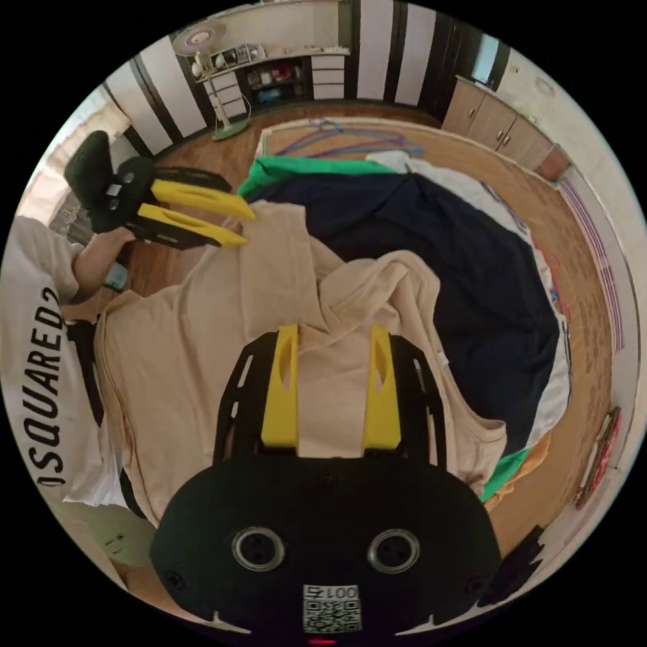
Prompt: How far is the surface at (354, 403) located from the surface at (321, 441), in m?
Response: 0.056 metres

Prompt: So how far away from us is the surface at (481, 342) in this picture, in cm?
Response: 21.2 centimetres

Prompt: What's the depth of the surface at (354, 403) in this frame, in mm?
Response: 199 millimetres

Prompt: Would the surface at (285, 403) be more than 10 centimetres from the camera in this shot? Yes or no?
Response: no

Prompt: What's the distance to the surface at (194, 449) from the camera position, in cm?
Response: 19.7 centimetres

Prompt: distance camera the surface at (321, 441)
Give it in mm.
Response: 189 millimetres

